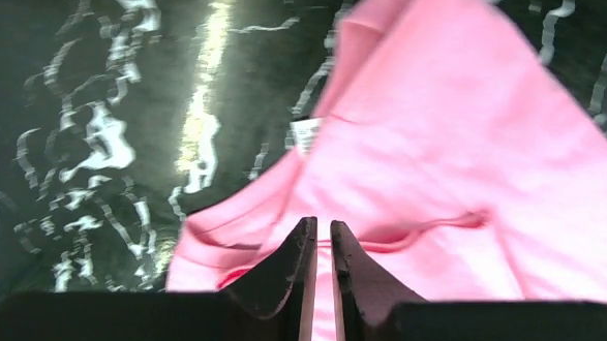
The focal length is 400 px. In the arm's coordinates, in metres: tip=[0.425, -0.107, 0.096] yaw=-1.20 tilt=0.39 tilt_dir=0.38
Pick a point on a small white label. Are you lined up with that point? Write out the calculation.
Small white label: pixel (304, 129)
Where the gripper would land: (326, 144)
Gap right in the picture ≈ -0.012 m
Gap up in the picture ≈ 0.008 m
Picture right, in the arm's axes = (cos(yaw), sin(yaw)) = (cos(-1.20), sin(-1.20)) = (0.362, -0.932)
Picture up, in the arm's axes = (-sin(yaw), cos(yaw)) = (0.932, 0.362)
Move = gap right * picture right + gap up * picture up = -0.012 * (0.362, -0.932) + 0.008 * (0.932, 0.362) = (0.003, 0.014) m
New position = tip + move = (0.425, -0.107) + (0.003, 0.014) = (0.428, -0.093) m
Distance to move = sqrt(0.003^2 + 0.014^2) = 0.014 m
Lined up (within 0.02 m)? 0.014 < 0.02, so yes
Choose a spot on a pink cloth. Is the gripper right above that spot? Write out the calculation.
Pink cloth: pixel (465, 168)
Where the gripper would land: (326, 144)
Gap right in the picture ≈ 0.078 m
Gap up in the picture ≈ -0.014 m
Picture right, in the arm's axes = (cos(yaw), sin(yaw)) = (cos(-1.20), sin(-1.20)) = (0.362, -0.932)
Picture up, in the arm's axes = (-sin(yaw), cos(yaw)) = (0.932, 0.362)
Move = gap right * picture right + gap up * picture up = 0.078 * (0.362, -0.932) + (-0.014) * (0.932, 0.362) = (0.015, -0.078) m
New position = tip + move = (0.425, -0.107) + (0.015, -0.078) = (0.440, -0.185) m
Distance to move = sqrt(0.015^2 + (-0.078)^2) = 0.079 m
Lined up (within 0.02 m)? 0.079 >= 0.02, so no
